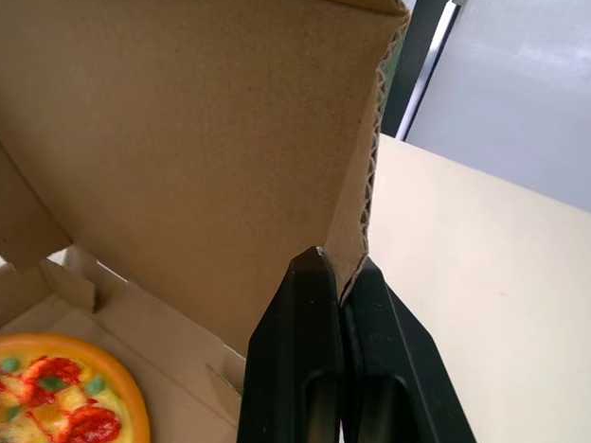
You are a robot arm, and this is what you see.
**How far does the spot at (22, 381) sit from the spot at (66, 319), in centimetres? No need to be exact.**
Best guess: 5 centimetres.

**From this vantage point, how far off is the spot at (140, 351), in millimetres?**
Somewhere near 249 millimetres.

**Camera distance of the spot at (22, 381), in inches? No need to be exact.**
Around 9 inches.

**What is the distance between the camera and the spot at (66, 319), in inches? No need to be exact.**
Roughly 10 inches from the viewpoint.

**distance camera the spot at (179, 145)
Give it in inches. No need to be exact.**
That's 5 inches.

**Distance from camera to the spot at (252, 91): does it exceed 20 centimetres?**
nope

